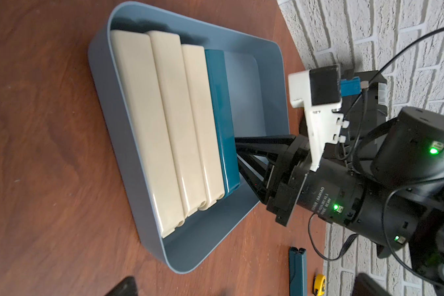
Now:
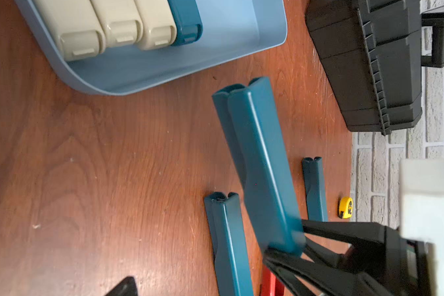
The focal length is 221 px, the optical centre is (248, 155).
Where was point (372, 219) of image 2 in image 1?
[341, 294]
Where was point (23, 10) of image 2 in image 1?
[139, 214]
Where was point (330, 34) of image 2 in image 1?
hidden
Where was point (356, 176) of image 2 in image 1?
[329, 249]
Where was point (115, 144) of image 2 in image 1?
[166, 284]
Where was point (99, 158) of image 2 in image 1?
out of view
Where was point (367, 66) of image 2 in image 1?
hidden
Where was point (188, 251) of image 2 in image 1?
out of view
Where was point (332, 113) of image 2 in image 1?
hidden
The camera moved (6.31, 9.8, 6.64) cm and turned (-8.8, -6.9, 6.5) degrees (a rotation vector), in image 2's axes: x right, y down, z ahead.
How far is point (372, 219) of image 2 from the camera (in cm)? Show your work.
Same point in image 1: (341, 294)
Lens distortion: small, but non-square pixels can throw off triangulation
Depth ≈ 73.8 cm
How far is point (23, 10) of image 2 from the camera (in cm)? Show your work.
Same point in image 1: (139, 214)
Lens distortion: small, but non-square pixels can throw off triangulation
Depth ≈ 12.0 cm
